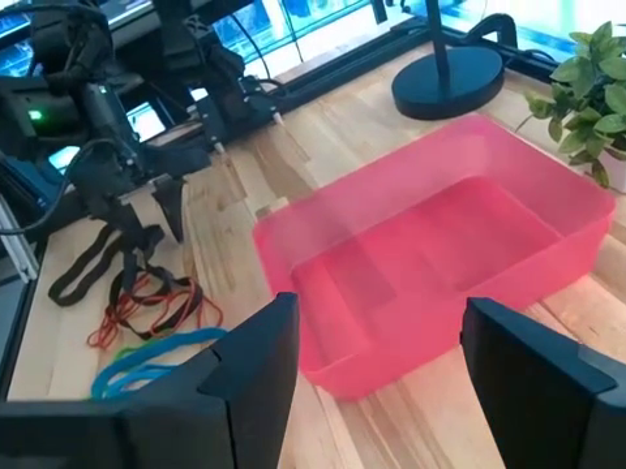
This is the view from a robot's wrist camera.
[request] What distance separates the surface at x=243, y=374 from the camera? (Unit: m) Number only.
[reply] 0.07
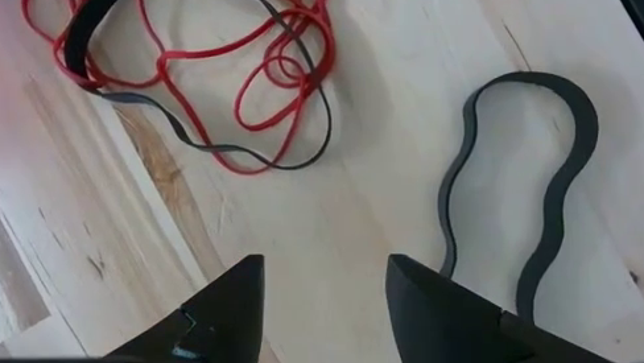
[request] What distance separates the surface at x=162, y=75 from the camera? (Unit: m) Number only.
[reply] 0.21
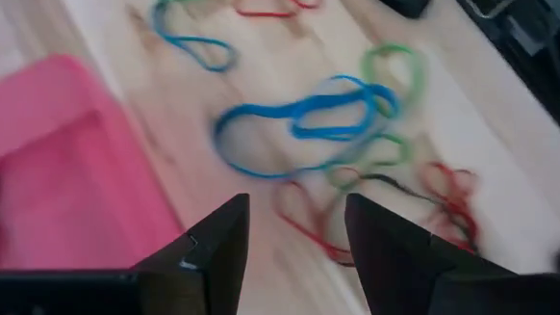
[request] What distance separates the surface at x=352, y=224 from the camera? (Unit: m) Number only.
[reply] 0.10
